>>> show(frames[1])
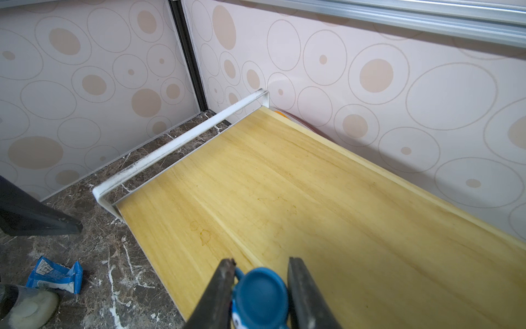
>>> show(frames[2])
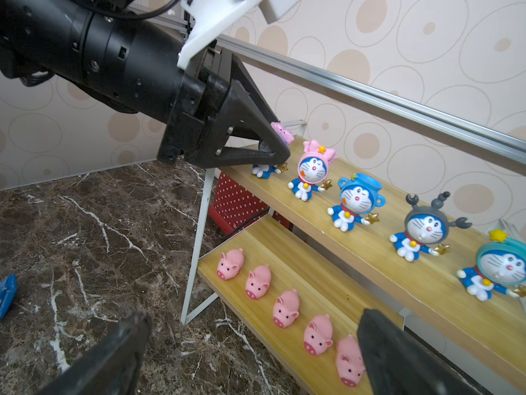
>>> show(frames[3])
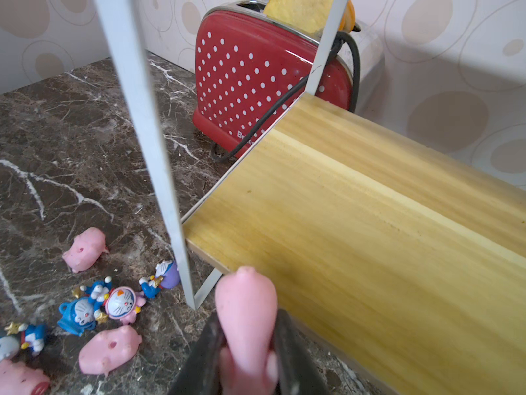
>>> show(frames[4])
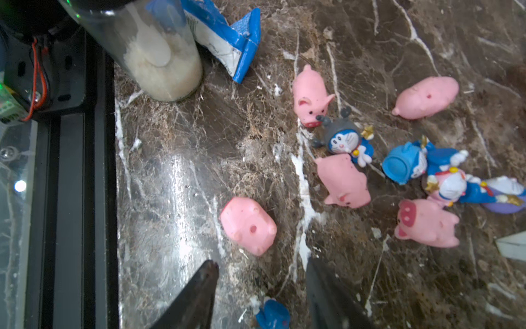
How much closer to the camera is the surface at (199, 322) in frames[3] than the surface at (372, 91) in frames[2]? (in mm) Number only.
223
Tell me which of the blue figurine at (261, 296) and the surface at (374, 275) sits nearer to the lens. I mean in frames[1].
blue figurine at (261, 296)
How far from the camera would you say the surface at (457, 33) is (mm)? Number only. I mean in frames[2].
398
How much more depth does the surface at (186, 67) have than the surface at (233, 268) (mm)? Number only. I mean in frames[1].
667
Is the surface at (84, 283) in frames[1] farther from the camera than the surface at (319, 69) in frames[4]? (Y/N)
Y.
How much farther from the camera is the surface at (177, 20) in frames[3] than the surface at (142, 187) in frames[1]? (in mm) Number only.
343
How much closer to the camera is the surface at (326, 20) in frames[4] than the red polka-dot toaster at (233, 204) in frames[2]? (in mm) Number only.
352
